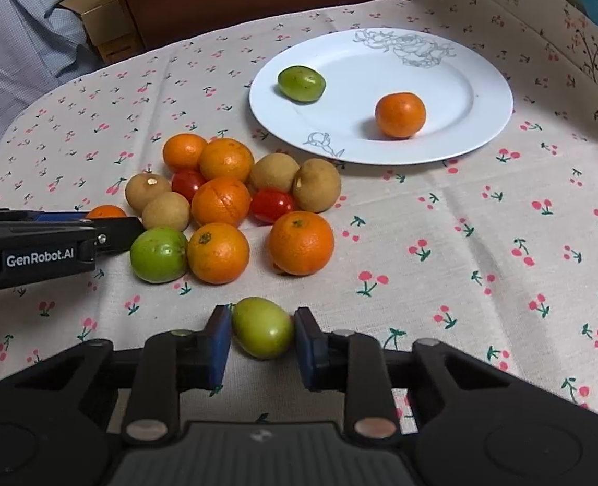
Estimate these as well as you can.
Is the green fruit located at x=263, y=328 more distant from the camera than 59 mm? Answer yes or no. yes
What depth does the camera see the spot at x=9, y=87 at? 509 mm
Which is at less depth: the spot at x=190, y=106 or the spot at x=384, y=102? the spot at x=384, y=102
